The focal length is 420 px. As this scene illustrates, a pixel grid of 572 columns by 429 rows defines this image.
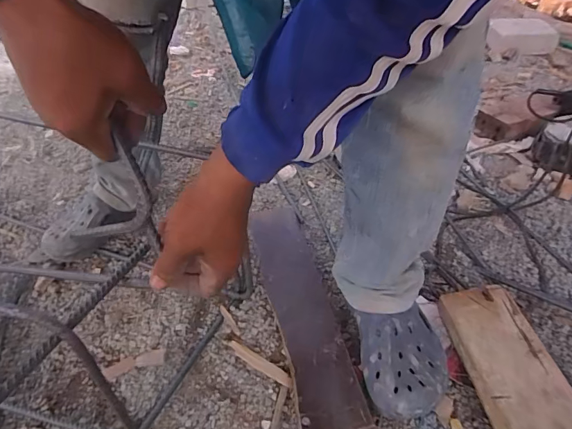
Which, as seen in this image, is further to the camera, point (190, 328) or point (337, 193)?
point (337, 193)

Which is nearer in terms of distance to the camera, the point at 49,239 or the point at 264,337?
the point at 264,337

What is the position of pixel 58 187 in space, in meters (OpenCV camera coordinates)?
(-0.546, -0.063, 1.011)

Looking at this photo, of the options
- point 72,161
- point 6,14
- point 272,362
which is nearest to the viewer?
point 6,14

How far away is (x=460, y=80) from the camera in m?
0.350

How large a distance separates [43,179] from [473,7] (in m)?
1.079

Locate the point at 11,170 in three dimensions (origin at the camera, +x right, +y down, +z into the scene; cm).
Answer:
(-72.0, -11.4, 110.4)

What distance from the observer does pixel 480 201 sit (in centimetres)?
87.5

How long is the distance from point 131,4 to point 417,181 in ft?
1.322

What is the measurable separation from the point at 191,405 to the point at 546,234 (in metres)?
0.680

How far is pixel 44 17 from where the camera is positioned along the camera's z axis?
245 mm

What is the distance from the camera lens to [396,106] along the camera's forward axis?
36.8 centimetres

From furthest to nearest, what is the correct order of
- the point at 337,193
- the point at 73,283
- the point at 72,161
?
the point at 72,161
the point at 337,193
the point at 73,283

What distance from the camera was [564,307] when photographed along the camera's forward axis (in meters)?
0.653

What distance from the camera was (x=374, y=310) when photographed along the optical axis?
56.4cm

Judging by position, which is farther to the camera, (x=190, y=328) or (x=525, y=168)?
(x=525, y=168)

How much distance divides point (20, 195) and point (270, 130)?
925mm

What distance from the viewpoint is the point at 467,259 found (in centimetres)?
74.4

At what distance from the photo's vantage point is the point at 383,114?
0.391m

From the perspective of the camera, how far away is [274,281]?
708 millimetres

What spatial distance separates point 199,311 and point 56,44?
1.674 feet

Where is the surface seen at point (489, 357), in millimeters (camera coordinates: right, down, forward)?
(257, 181, 532)

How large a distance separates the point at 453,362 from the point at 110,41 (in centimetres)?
55.9
